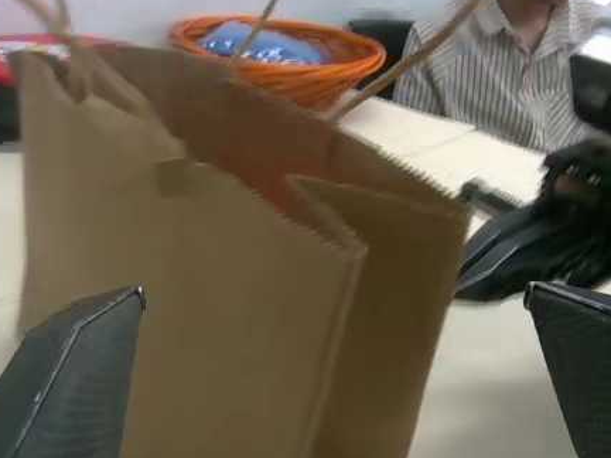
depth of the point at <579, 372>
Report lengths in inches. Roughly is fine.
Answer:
3 inches
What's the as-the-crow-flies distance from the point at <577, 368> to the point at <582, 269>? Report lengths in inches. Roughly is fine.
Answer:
7 inches
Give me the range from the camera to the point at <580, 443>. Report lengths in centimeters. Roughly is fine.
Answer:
9 centimeters
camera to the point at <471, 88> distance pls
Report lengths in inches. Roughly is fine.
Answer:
37 inches
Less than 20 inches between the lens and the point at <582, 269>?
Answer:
yes
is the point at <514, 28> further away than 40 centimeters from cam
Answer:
yes
